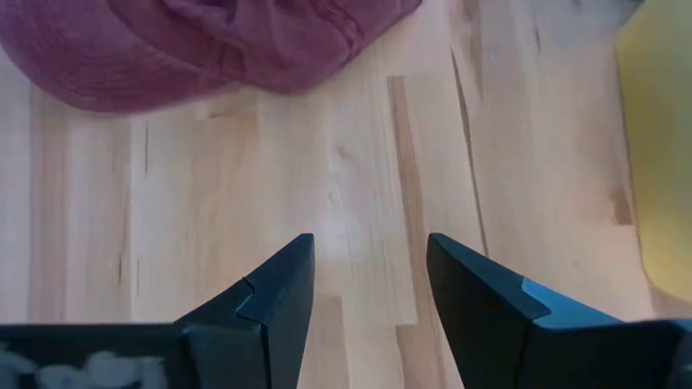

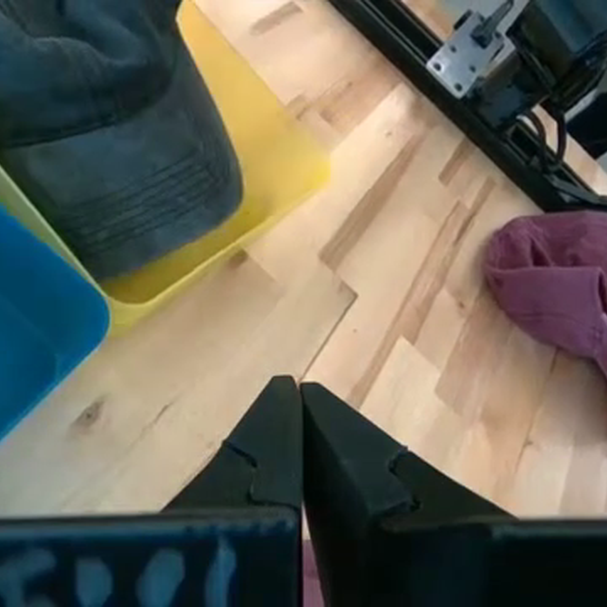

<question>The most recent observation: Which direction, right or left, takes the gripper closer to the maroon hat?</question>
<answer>Right.</answer>
